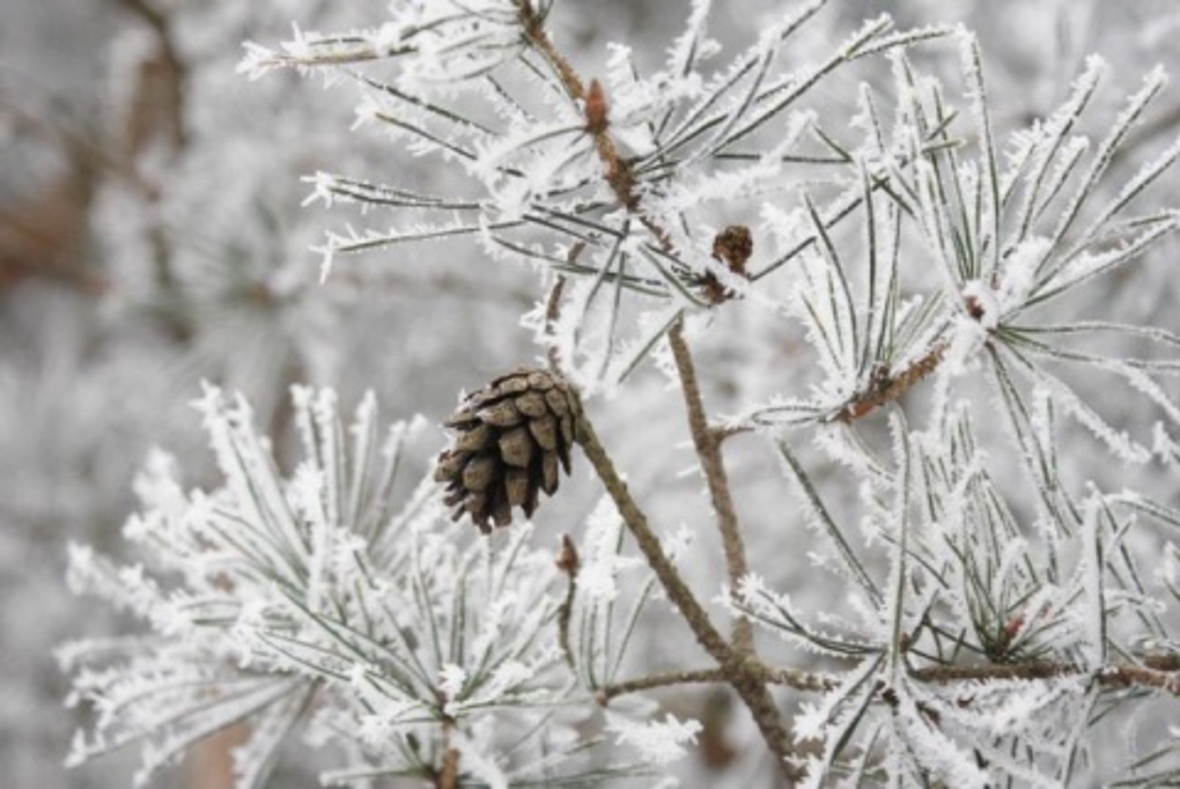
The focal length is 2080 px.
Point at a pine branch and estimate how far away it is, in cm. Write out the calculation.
Location: (687, 600)
Endpoints: (578, 423), (795, 777)
Size in pixels = √((795 − 578)² + (777 − 423)²) = 415 px
True size ≈ 10.5 cm
Depth = focal length × true size ÷ size in pixels = 2080 × 10.5 ÷ 415 = 52.6 cm
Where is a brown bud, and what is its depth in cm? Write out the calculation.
Location: (731, 256)
Endpoints: (714, 303), (743, 224)
Size in pixels = √((743 − 714)² + (303 − 224)²) = 84 px
True size ≈ 2.0 cm
Depth = focal length × true size ÷ size in pixels = 2080 × 2.0 ÷ 84 = 49.5 cm
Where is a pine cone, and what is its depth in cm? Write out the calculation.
Location: (507, 446)
Endpoints: (456, 519), (556, 374)
Size in pixels = √((556 − 456)² + (519 − 374)²) = 176 px
True size ≈ 4.1 cm
Depth = focal length × true size ÷ size in pixels = 2080 × 4.1 ÷ 176 = 48.5 cm
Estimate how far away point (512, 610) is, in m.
0.57
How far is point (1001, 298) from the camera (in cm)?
47.8
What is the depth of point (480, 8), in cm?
46.0
